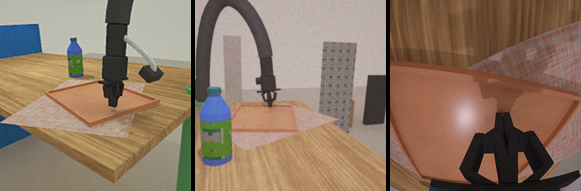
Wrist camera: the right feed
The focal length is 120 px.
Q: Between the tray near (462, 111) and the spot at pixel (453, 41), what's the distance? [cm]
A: About 7.3 cm.
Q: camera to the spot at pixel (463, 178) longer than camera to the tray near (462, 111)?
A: Yep.
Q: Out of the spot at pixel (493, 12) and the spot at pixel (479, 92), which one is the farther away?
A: The spot at pixel (479, 92).
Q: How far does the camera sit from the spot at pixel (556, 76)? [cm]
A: About 11.7 cm.
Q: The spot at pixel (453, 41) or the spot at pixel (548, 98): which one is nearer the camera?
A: The spot at pixel (453, 41).
